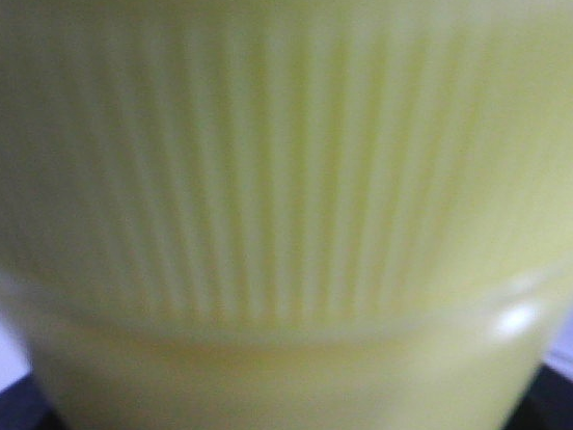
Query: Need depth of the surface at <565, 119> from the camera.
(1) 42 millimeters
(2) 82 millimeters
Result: (2) 82 millimeters
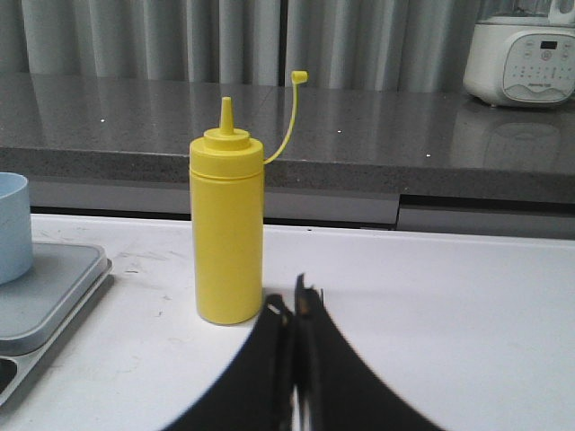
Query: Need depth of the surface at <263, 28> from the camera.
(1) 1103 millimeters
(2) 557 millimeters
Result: (1) 1103 millimeters
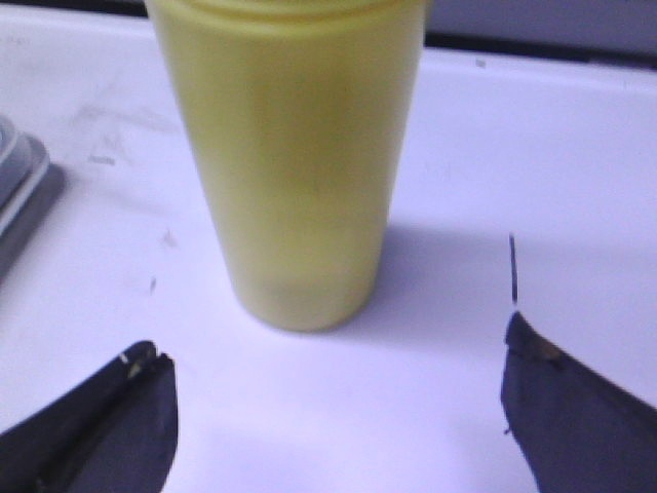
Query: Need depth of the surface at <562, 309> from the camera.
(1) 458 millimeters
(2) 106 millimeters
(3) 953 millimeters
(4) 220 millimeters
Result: (4) 220 millimeters
